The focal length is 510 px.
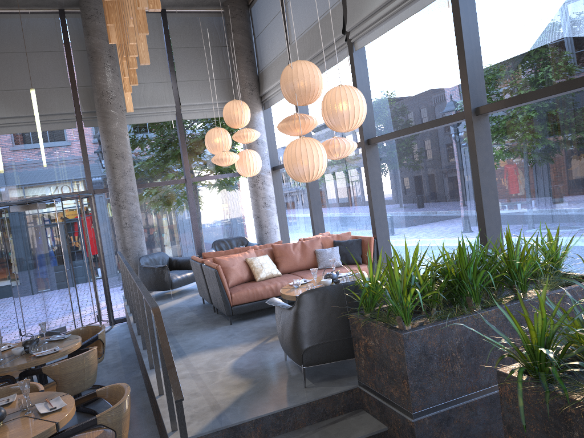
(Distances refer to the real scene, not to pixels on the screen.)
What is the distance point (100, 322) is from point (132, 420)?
167 inches

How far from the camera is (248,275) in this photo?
655cm

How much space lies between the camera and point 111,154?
9.04 m

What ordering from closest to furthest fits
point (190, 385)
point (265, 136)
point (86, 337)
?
1. point (190, 385)
2. point (86, 337)
3. point (265, 136)

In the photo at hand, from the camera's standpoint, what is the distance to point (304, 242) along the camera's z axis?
6986 millimetres

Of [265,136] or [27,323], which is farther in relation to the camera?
[265,136]

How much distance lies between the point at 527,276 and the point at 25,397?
3661 millimetres

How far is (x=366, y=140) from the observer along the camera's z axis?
674 cm

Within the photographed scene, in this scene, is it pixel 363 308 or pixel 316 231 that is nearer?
pixel 363 308

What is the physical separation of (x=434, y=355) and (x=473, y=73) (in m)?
2.90

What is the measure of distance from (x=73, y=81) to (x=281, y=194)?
4.44 meters

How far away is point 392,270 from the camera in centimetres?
319

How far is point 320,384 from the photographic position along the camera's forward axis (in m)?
3.87

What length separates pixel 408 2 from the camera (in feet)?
17.8

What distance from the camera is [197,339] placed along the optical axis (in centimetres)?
568

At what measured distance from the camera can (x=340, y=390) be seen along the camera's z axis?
371 cm

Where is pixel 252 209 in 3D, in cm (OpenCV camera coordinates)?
(-79, -20, 1019)

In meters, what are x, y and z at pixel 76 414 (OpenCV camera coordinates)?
(-2.30, 2.08, 5.39)

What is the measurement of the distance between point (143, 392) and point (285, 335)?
104 inches

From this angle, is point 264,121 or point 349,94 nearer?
point 349,94

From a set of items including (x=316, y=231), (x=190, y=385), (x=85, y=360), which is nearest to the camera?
(x=190, y=385)

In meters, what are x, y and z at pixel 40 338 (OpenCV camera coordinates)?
(-2.90, 1.38, 5.84)

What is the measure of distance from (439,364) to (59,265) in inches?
292
